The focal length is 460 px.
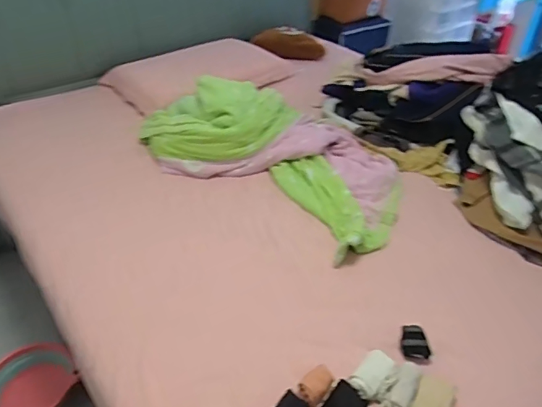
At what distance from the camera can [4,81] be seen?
183.3cm

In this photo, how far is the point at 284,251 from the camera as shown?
123.5 centimetres

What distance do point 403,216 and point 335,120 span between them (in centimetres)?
55.7

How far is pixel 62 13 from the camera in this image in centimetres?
187.5

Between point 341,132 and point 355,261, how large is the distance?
0.578m

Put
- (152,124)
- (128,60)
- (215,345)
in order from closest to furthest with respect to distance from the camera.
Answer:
(215,345)
(152,124)
(128,60)

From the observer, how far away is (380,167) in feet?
4.971

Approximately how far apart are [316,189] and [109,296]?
679mm

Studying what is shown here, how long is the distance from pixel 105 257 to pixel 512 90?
4.038 feet

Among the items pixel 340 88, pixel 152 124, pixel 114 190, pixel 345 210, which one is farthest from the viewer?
pixel 340 88

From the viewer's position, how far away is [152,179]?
152.8 centimetres

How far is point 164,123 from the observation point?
5.130 feet

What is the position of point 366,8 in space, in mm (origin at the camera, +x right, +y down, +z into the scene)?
(552, -1127, 2685)

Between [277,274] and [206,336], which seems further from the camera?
[277,274]

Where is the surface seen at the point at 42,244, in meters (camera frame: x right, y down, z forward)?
(-0.575, 0.104, 1.166)

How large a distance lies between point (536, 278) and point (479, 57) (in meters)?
0.870

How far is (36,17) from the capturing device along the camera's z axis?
181.0 centimetres

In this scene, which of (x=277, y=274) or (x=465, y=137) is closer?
(x=277, y=274)

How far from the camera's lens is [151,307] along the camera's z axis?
1.049 m

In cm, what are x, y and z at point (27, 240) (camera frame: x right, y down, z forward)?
(-66.0, 10.0, 125.4)

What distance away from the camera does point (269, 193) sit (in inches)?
56.30

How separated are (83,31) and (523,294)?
1903 mm
